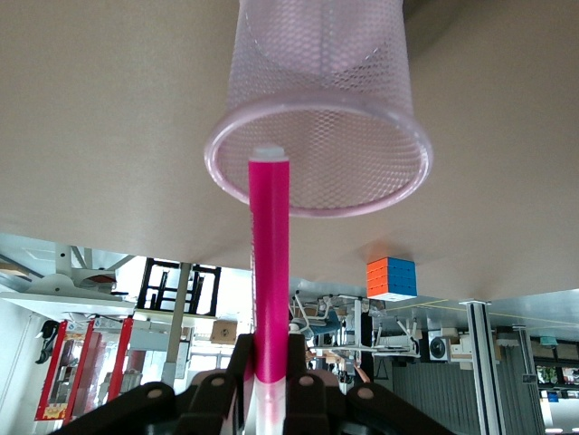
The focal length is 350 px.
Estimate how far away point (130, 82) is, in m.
0.228
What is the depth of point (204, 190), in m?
0.372
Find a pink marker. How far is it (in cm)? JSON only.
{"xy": [268, 162], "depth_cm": 10.1}
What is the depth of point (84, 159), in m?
0.324
